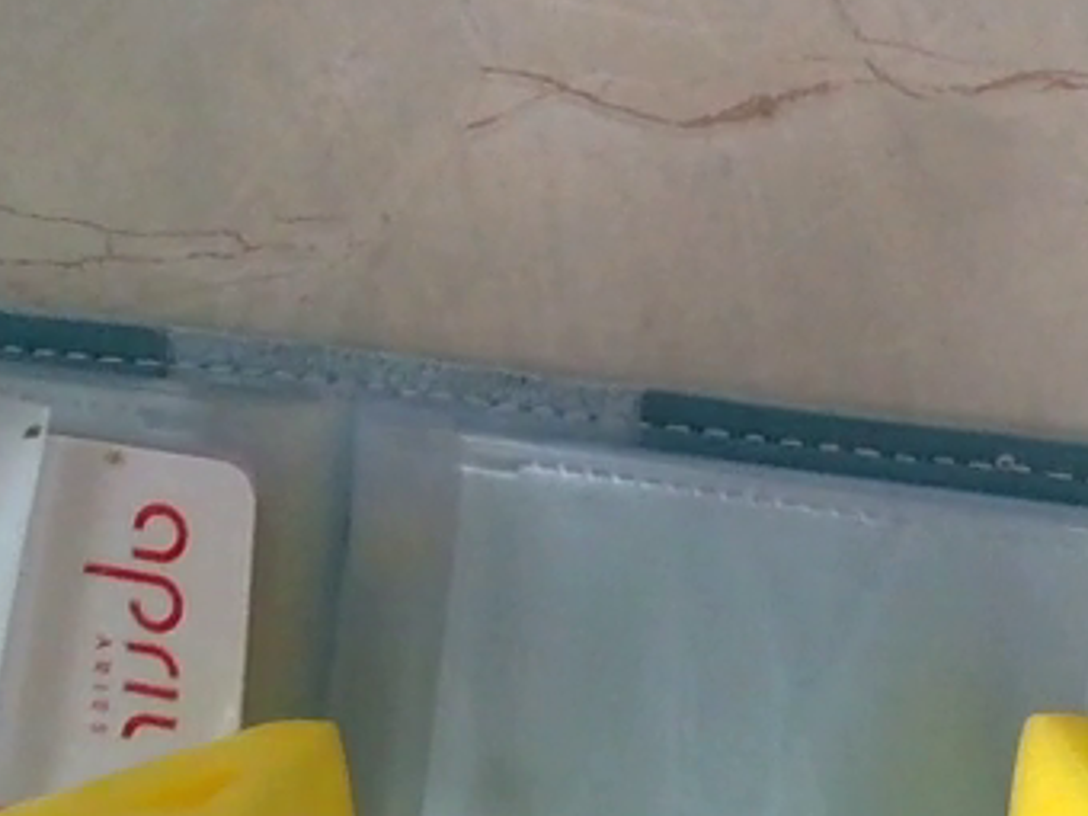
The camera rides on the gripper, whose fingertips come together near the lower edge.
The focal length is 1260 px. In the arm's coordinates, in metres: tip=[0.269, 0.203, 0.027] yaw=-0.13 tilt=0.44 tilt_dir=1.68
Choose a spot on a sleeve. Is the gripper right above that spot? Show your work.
Sleeve: at (769, 724)
Where the gripper would land: (694, 718)
Error right in the image ≈ 0.006 m
Error up in the image ≈ 0.000 m
Image right, in the arm's axes = (cos(yaw), sin(yaw)) = (cos(-0.13), sin(-0.13)) = (0.992, -0.130)
Image up, in the arm's axes = (-sin(yaw), cos(yaw)) = (0.130, 0.992)
Move = error right × image right + error up × image up = 0.006 × (0.992, -0.130) + 0.000 × (0.130, 0.992) = (0.006, -0.001) m
New position = tip + move = (0.269, 0.203) + (0.006, -0.001) = (0.275, 0.202) m
Distance to move = √(0.006² + (-0.001)²) = 0.006 m
Lined up (within 0.02 m)? 0.006 < 0.02, so yes
